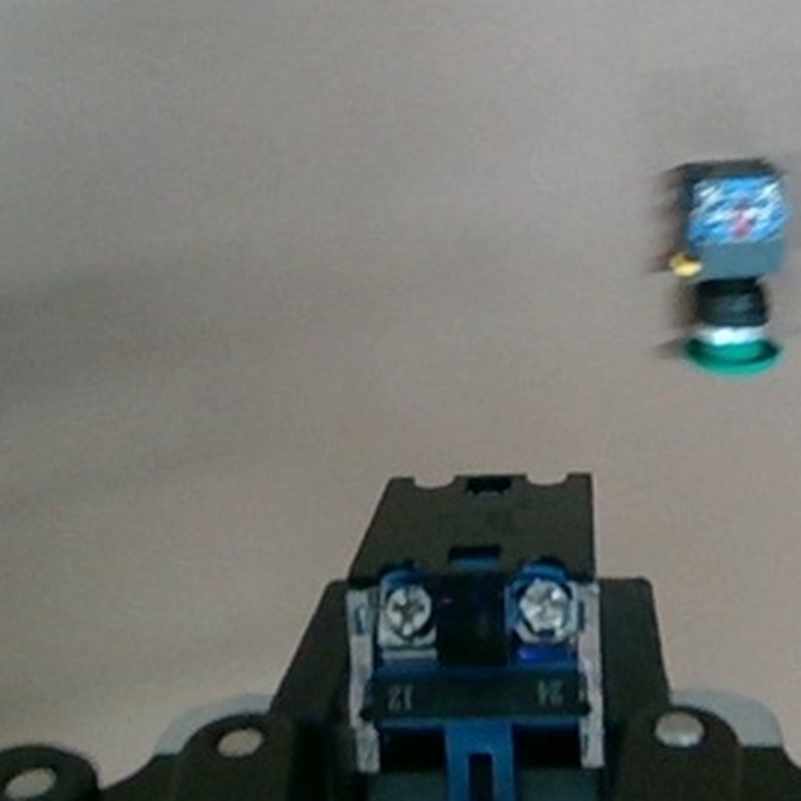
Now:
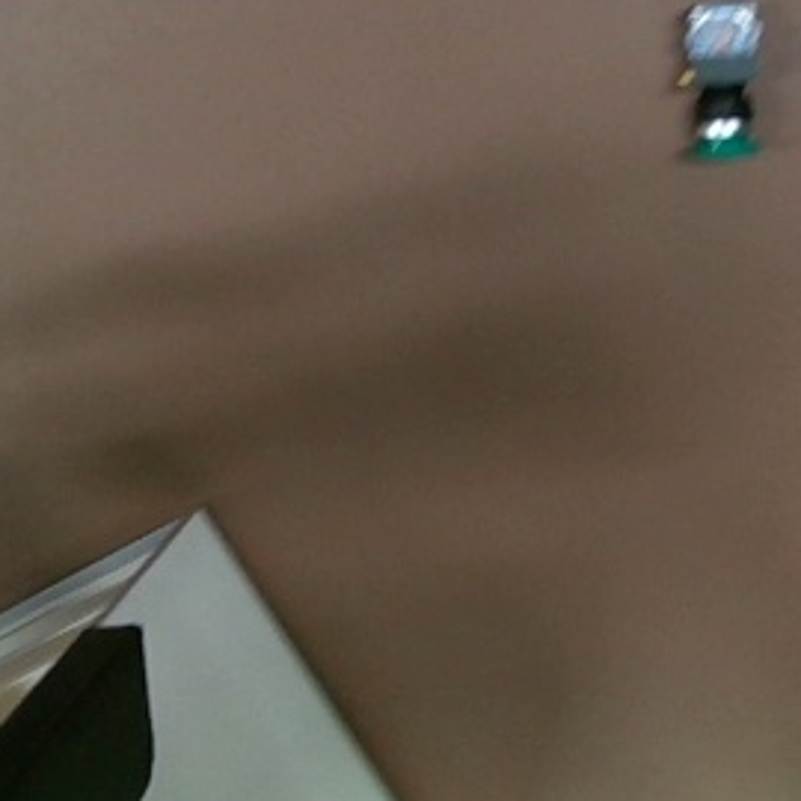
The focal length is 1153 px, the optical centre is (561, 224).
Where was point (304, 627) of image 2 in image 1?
out of view
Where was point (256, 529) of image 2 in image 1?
out of view
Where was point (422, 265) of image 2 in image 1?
[312, 504]
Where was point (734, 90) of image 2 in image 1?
[747, 282]
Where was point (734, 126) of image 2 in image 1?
[750, 332]
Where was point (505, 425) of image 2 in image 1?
hidden
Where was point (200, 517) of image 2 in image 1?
out of view
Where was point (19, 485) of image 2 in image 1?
out of view
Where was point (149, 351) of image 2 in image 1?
out of view
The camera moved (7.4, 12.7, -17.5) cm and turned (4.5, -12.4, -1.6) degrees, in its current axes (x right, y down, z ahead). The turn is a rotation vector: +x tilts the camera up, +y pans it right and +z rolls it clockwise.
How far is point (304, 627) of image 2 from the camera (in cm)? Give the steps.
Match in image 1: out of view, so can't triangulate
Depth by eye ≈ 70.4 cm
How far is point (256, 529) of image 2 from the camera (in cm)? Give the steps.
Match in image 1: out of view, so can't triangulate
Depth by eye ≈ 69.1 cm
